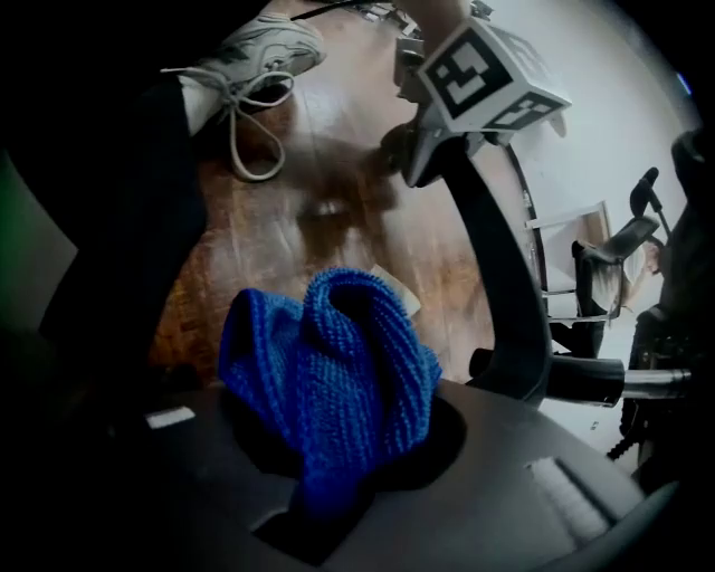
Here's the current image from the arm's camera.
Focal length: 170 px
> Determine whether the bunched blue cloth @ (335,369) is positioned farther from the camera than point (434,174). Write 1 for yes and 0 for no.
0
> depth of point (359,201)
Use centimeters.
20.0 cm
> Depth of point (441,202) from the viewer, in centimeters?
29.7 cm
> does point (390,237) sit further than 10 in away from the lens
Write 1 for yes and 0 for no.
0
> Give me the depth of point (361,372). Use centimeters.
7.0 cm
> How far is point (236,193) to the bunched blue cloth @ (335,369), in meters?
0.175 m
